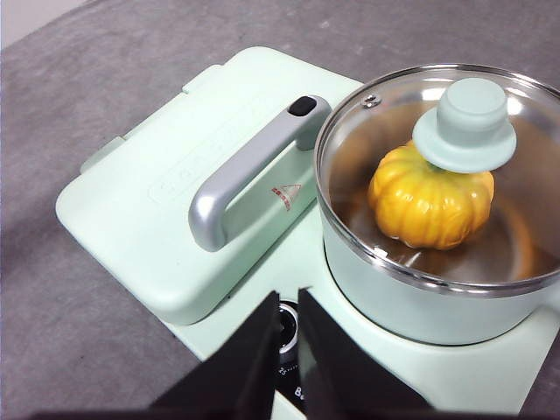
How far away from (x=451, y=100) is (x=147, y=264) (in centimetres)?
21.4

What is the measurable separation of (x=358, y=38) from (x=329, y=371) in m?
0.552

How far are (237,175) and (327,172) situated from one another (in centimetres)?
5.9

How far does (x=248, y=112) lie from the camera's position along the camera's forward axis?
1.150 feet

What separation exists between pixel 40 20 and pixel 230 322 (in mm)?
693

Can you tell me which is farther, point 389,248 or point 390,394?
point 389,248

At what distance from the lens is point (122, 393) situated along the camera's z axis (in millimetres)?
311

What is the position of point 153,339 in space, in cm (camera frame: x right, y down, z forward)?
(-11.2, 11.1, 33.4)

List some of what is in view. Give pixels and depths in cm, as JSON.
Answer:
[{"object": "lid", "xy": [463, 122], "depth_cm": 18.5}, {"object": "yellow-orange pumpkin", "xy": [428, 199], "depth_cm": 25.4}, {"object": "steamer", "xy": [421, 297], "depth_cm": 19.9}]

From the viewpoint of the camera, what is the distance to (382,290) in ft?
0.709

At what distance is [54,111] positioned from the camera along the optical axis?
540mm

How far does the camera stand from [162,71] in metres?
0.566

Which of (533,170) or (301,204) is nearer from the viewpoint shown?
(533,170)

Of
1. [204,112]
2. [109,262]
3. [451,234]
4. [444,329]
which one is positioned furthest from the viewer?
[204,112]

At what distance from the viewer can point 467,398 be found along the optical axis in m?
0.230

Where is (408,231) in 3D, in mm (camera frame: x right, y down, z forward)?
(82, 15, 266)

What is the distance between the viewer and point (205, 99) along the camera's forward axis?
0.372 m

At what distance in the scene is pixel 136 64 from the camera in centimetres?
58.4
